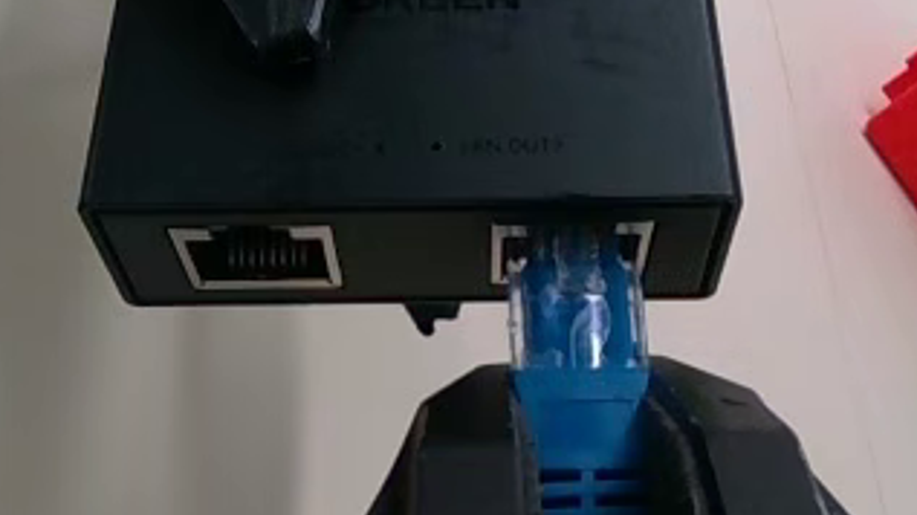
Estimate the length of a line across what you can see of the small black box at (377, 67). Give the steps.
Physical size ≈ 6.0 cm
Edge pixels: (106, 72), (719, 62)
Apparent size = sqrt((719 - 106)^2 + (72 - 62)^2) = 613 px
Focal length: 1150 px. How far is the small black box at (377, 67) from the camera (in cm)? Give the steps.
Depth = focal length * physical size / apparent size = 1150 * 6.0 / 613 = 11.3 cm
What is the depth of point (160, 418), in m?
0.205
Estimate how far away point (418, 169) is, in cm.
10.8
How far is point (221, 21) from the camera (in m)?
0.107
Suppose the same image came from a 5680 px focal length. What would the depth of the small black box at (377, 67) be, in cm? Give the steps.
Depth = focal length * physical size / apparent size = 5680 * 6.0 / 613 = 55.6 cm
